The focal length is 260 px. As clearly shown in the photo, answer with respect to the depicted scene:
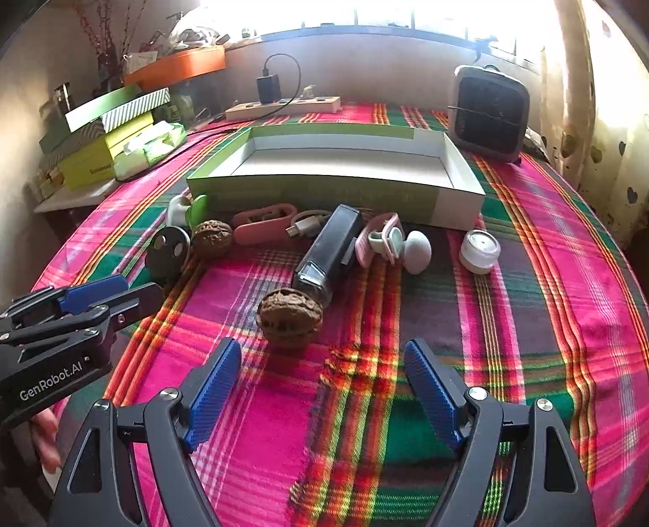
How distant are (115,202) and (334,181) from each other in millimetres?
323

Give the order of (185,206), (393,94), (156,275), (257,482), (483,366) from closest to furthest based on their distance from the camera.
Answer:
(257,482) → (483,366) → (156,275) → (185,206) → (393,94)

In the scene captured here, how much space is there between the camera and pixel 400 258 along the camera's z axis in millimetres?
148

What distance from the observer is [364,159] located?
26.9cm

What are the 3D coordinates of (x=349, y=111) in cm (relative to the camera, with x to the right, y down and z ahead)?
(5.3, -31.5, 46.6)

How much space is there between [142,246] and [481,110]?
1.389 feet

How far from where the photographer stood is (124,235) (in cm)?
21.1

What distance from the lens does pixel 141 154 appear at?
0.309m

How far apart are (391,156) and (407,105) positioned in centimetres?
39.5

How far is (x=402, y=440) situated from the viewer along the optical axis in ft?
0.291

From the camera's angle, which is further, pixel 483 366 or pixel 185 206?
pixel 185 206

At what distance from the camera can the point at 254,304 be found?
0.144 metres

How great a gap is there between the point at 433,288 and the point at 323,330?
70mm

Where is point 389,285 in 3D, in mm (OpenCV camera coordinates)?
(39, 13, 149)

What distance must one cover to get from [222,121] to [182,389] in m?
0.612

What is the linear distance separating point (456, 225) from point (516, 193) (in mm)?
139

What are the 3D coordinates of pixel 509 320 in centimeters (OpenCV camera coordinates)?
(11.2, 3.3, 12.4)

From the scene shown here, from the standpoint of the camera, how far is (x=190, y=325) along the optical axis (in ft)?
0.445

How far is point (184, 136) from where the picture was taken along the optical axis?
1.294 ft

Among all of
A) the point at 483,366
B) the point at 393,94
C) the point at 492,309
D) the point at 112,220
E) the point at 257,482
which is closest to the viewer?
the point at 257,482

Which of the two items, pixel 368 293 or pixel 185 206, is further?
pixel 185 206

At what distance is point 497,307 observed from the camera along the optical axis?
13.1 centimetres

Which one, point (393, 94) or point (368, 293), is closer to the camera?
point (368, 293)
